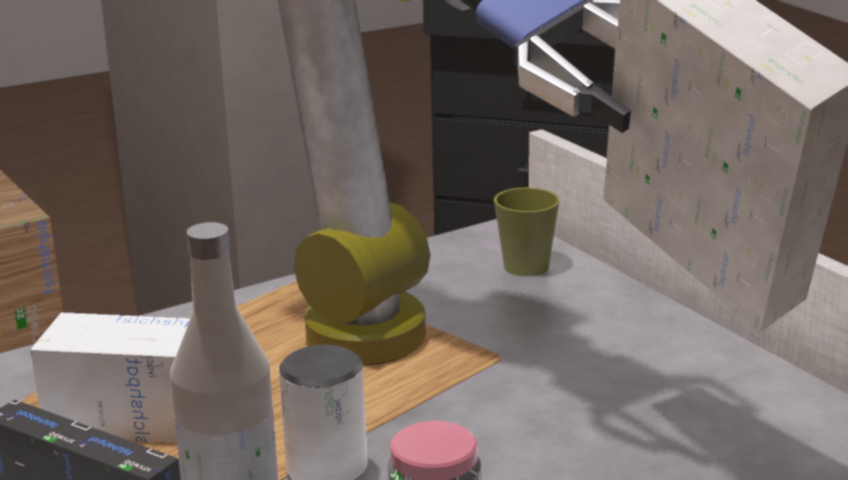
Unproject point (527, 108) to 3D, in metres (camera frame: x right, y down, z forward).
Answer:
(0.194, -0.246, 2.683)

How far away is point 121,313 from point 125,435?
1.837 meters

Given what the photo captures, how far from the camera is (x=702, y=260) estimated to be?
123.1 centimetres

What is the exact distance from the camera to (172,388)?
1087 millimetres

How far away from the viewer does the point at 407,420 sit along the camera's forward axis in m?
1.382

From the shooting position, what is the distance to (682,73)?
111.9 cm

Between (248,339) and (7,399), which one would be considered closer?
(248,339)

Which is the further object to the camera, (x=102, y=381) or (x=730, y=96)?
(x=102, y=381)

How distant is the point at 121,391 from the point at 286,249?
1.269 m

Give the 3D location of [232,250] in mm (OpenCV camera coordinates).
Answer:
(-342, 19, 2562)

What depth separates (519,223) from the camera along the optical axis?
1.641m

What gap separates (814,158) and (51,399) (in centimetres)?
73.2

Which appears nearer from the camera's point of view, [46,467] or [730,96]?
[730,96]

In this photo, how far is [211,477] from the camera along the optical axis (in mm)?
1093

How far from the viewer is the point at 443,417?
1.386 meters

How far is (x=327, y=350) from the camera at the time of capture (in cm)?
128.0

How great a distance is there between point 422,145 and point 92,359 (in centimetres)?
282.3
